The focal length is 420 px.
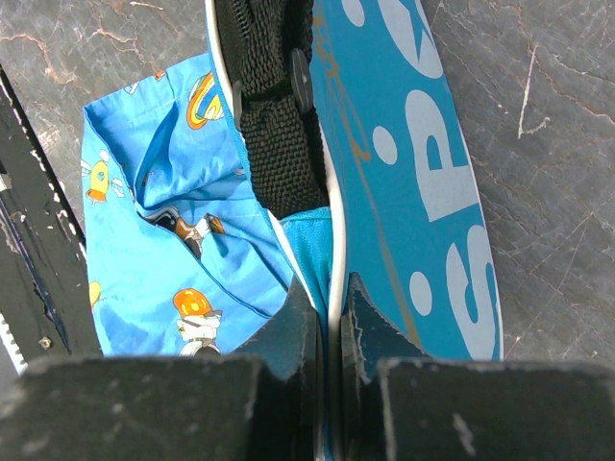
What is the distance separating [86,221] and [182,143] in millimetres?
116

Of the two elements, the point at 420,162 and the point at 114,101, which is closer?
the point at 420,162

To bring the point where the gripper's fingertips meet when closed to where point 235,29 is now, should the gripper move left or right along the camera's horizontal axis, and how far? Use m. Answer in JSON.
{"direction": "left", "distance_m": 0.026}

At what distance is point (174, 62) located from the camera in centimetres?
37.0

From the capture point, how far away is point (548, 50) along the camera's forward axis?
288mm

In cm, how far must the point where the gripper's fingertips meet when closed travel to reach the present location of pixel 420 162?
9.5

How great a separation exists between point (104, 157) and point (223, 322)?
175mm

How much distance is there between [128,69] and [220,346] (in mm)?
259

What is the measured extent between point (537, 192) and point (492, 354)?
128 mm

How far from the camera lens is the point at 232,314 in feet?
1.108

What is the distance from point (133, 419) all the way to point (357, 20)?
196 millimetres

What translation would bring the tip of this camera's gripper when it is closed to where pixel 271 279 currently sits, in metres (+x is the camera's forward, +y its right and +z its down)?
(0.171, -0.036, 0.020)

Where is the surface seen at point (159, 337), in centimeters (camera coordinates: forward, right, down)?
(36.3, -12.6, 9.2)

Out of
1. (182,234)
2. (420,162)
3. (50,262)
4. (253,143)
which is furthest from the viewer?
(50,262)

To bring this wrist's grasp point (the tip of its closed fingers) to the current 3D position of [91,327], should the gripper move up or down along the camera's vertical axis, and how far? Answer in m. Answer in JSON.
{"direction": "down", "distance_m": 0.073}

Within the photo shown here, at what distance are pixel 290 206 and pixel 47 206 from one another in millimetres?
391

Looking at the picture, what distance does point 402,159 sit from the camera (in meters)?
0.191

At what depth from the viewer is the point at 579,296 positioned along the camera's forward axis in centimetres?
28.7

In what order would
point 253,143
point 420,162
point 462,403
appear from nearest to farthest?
point 462,403 < point 253,143 < point 420,162

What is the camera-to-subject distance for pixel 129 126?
379 millimetres

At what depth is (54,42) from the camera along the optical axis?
403 mm

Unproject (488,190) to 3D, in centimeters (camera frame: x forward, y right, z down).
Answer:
(30.2, 13.6, -3.0)

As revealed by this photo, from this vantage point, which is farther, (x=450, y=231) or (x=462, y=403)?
(x=450, y=231)

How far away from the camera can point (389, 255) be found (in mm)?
160

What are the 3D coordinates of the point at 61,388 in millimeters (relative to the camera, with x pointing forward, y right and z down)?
(34, -19, 12)

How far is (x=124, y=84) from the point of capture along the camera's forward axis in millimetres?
384

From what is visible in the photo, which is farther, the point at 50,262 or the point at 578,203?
the point at 50,262
